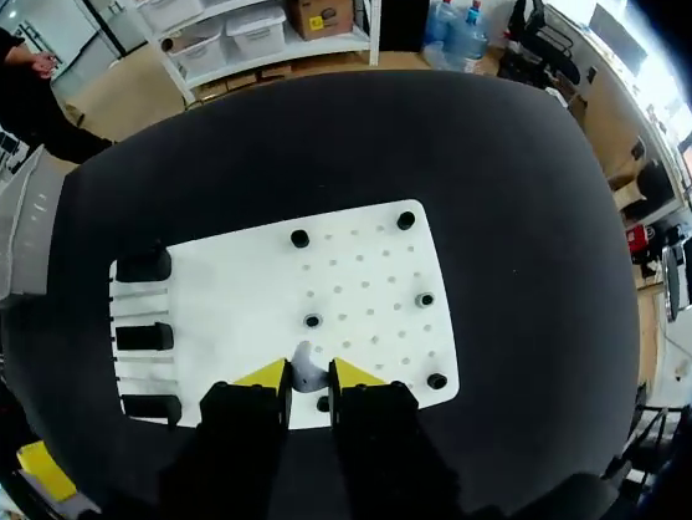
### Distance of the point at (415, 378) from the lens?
The depth is 17.1 cm.

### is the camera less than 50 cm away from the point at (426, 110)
yes

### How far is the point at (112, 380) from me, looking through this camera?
Approximately 16.2 cm.

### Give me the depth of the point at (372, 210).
Looks like 20.0 cm.

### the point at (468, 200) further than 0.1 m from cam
yes

